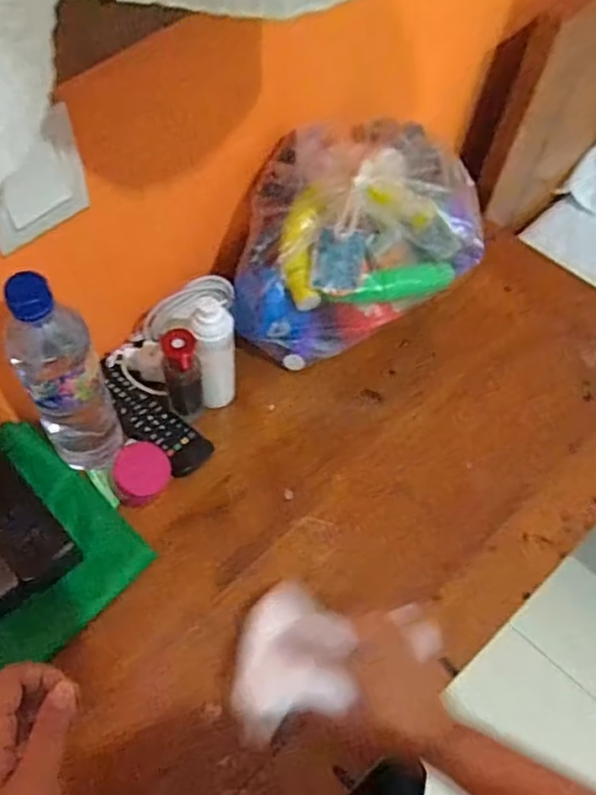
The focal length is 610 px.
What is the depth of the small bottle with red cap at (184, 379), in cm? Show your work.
Endpoints: (177, 327), (189, 419)
Physical size ≈ 8.7 cm
Size in the image = √((189 - 177)² + (419 - 327)²) = 93 px
Depth = focal length × physical size / size in the image = 610 × 8.7 / 93 = 57.1 cm
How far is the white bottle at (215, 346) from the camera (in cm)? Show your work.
Endpoints: (210, 297), (217, 409)
Physical size ≈ 10.7 cm
Size in the image = √((217 - 210)² + (409 - 297)²) = 112 px
Depth = focal length × physical size / size in the image = 610 × 10.7 / 112 = 58.3 cm
